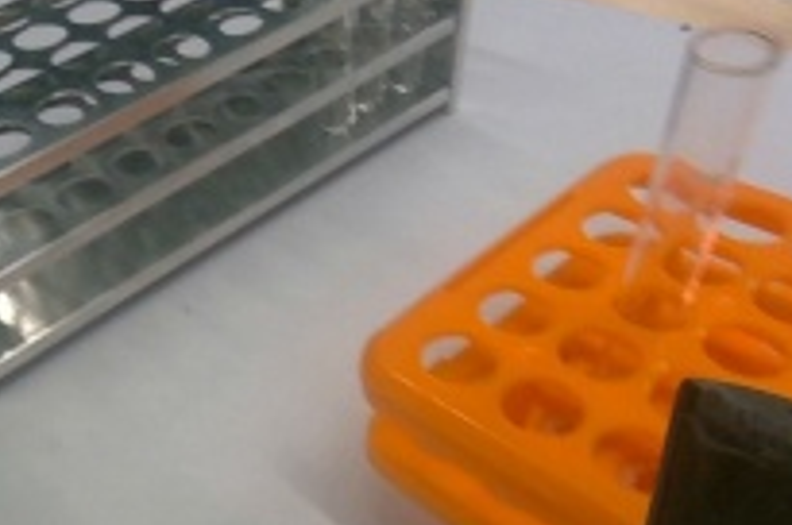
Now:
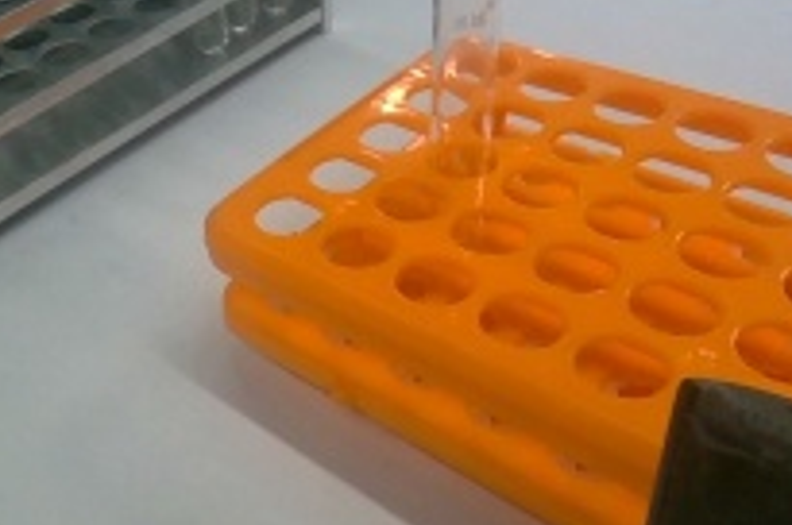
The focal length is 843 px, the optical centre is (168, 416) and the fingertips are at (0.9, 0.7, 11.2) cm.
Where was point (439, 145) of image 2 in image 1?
[624, 286]
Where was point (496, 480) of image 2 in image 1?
out of view
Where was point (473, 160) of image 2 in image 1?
[665, 308]
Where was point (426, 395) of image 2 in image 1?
out of view
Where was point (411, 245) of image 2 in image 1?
[604, 410]
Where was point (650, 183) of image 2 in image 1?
out of view
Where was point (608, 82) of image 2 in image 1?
out of view
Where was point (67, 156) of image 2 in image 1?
[184, 240]
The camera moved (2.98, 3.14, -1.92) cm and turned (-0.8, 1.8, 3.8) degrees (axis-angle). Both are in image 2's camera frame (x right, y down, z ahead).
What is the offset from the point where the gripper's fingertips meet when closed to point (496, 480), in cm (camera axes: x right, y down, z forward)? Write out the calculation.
In image 1: out of view, so can't triangulate
Depth by eye ≈ 19.7 cm
Right of the camera = (x - centre x) × depth / focal length = (496 - 168) × 19.7 / 843 = 7.7 cm
Down from the camera = (y - centre y) × depth / focal length = (480 - 416) × 19.7 / 843 = 1.5 cm
Offset = (right, down, depth) - fingertips = (7.7, 1.5, 19.7) - (0.9, 0.7, 11.2) = (6.8, 0.8, 8.5) cm
Is that point where the fingertips would close? no
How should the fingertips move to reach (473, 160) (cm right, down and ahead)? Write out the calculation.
In image 1: (665, 308)
Lens distortion: small
With the camera's turn undone = (665, 308) rotated by (0.8, -1.8, -3.8) degrees = (623, 267)
Disparity in x = 623 - 473 = 150 px
Pixels from centre = 623 - 168 = 455 px
Depth = (focal length × move right - pixels from centre × move ahead) / disparity = (843 × 2.98 - 455 × (-1.92)) / 150 = (2512.14 - (-873.6)) / 150 = 3385.74 / 150 = 22.6 cm
Right of the camera = (x - centre x) × depth / focal length = (473 - 168) × 22.6 / 843 = 8.2 cm
Down from the camera = (y - centre y) × depth / focal length = (160 - 416) × 22.6 / 843 = -6.9 cm
Offset = (right, down, depth) - fingertips = (8.2, -6.9, 22.6) - (0.9, 0.7, 11.2) = (7.3, -7.6, 11.4) cm
Is that point where the fingertips would close? no
